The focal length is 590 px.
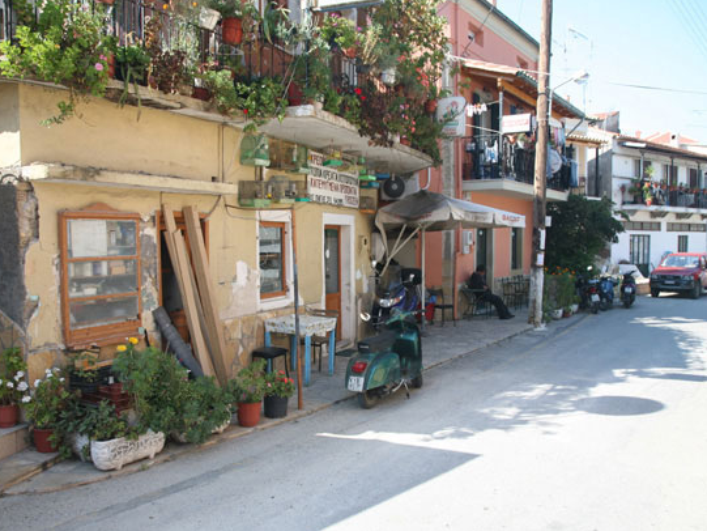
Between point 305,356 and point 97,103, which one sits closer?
point 97,103

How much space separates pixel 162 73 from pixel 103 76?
3.00 feet

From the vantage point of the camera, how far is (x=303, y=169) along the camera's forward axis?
949 cm

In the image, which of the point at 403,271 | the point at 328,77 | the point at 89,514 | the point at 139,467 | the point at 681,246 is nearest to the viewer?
the point at 89,514

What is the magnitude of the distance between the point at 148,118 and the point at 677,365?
31.0ft

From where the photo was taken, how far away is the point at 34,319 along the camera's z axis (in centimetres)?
561

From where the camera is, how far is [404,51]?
33.4ft

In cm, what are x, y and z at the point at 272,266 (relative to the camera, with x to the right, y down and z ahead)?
(-131, 1, 940)

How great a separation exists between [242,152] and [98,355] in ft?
11.9

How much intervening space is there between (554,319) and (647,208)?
21.4 meters

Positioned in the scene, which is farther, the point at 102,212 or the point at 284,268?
the point at 284,268

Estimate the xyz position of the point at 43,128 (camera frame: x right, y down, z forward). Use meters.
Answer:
(-3.07, -1.35, 5.73)

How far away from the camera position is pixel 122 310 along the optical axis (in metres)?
6.58

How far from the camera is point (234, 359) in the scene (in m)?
8.24

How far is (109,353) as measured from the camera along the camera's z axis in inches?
251

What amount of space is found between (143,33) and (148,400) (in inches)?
163

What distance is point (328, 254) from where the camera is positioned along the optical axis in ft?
36.9

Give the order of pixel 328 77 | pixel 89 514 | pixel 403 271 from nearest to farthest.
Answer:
pixel 89 514
pixel 328 77
pixel 403 271

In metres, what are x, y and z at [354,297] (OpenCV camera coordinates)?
(0.02, 0.64, 11.67)

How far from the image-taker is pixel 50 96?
5773 mm

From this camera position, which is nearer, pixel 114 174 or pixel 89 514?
pixel 89 514

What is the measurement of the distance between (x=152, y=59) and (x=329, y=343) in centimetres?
492

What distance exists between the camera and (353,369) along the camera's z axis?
24.4ft
